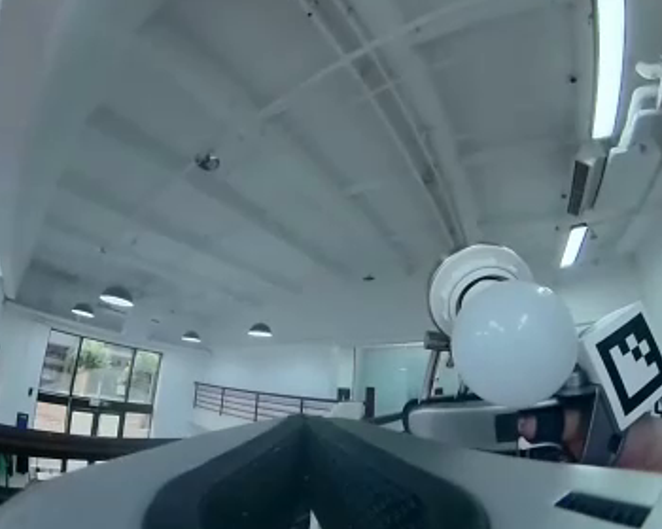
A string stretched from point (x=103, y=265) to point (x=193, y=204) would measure eleven feet.
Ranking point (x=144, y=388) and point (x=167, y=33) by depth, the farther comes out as point (x=144, y=388).
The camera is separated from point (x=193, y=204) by thirteen feet.
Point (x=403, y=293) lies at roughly twenty feet from the camera.
